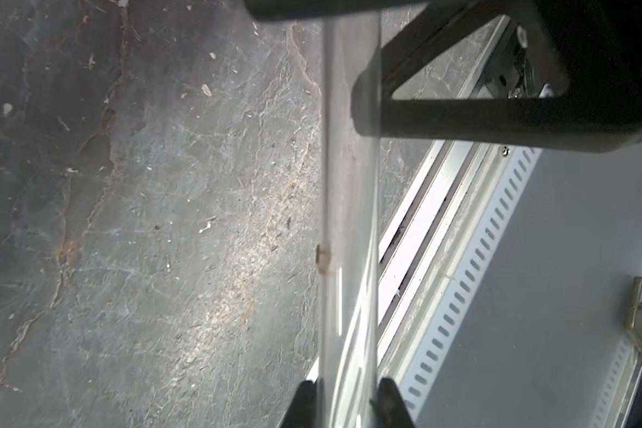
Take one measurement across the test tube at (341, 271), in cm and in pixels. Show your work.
Real size ≈ 1.5 cm
Edges: (317, 271), (377, 271)
Size in pixels = 377 − 317 = 60 px
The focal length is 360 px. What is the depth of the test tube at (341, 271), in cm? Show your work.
Distance from the camera = focal length × real size ÷ size in pixels = 360 × 1.5 ÷ 60 = 9.0 cm
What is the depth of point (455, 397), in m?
0.344
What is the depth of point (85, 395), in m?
0.191
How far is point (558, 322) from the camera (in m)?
0.429
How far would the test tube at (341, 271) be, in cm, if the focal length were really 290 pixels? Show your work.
Distance from the camera = focal length × real size ÷ size in pixels = 290 × 1.5 ÷ 60 = 7.2 cm
